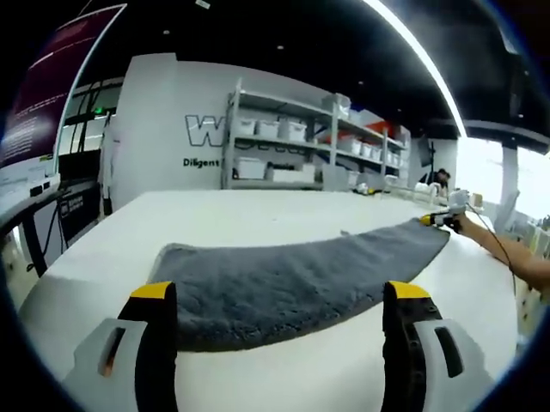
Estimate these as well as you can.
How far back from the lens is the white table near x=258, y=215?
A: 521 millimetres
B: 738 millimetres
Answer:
A
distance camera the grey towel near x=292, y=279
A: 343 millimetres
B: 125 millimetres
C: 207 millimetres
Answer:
C
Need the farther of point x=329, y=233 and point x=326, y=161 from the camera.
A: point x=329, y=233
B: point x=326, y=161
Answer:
B
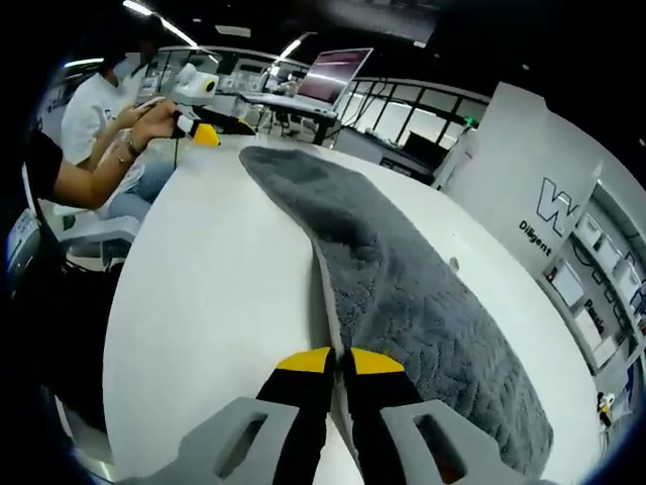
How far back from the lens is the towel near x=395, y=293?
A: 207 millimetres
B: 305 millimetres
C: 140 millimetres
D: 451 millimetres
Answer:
A
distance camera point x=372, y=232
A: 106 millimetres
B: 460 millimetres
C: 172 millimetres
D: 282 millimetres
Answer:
D
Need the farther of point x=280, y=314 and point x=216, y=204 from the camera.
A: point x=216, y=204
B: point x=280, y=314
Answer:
A
